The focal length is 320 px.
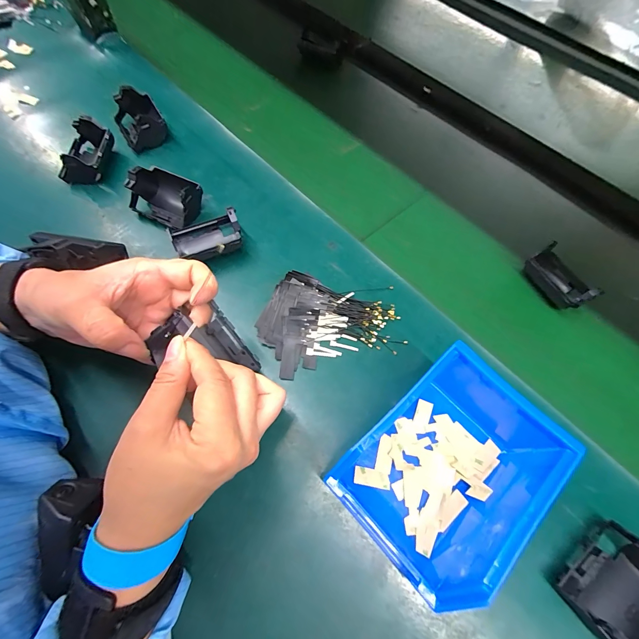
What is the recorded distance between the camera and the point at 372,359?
0.309 m

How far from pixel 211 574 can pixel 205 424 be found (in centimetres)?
15.4

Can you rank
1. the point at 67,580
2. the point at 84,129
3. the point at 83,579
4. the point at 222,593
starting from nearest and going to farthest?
1. the point at 83,579
2. the point at 67,580
3. the point at 222,593
4. the point at 84,129

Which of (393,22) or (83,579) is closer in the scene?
(83,579)

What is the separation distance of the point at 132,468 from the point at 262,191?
12.89 inches

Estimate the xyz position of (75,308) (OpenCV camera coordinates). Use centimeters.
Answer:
(-14.3, -0.6, 18.7)

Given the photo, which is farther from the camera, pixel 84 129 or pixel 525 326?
pixel 84 129

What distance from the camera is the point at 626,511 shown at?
0.260 m

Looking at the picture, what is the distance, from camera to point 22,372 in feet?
0.771

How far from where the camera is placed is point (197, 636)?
22.1cm

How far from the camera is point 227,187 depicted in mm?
393

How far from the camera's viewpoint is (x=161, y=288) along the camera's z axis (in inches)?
8.69

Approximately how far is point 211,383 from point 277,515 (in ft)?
0.482

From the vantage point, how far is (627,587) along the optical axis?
0.764 feet

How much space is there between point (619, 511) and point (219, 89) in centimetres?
68.9

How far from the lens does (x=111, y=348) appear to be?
0.196m

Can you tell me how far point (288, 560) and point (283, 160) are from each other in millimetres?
454

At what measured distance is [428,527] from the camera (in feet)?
0.806

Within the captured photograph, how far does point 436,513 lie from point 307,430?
0.121 m

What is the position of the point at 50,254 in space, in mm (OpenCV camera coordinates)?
(-206, -50, 245)

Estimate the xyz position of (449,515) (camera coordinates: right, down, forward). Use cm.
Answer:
(10.2, 15.4, 25.0)

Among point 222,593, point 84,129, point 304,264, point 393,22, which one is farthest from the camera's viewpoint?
point 393,22

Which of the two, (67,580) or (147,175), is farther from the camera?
(147,175)
